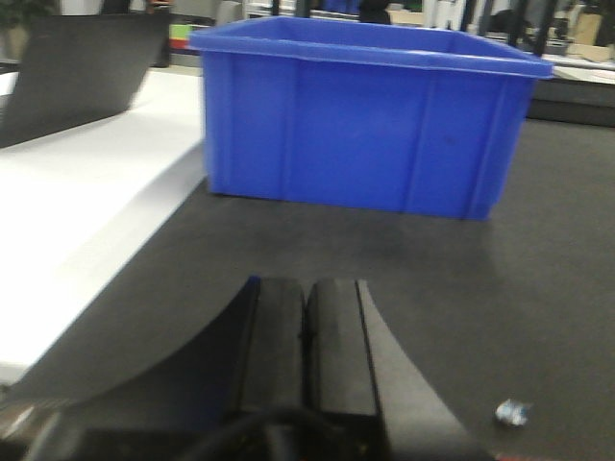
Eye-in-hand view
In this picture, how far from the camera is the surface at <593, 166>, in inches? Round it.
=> 29
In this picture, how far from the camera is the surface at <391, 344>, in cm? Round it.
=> 9
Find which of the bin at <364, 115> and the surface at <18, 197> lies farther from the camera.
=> surface at <18, 197>
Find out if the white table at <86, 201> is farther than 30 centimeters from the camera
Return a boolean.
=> True
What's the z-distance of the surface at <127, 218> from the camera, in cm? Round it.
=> 48
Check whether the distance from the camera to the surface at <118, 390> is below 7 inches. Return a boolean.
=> True
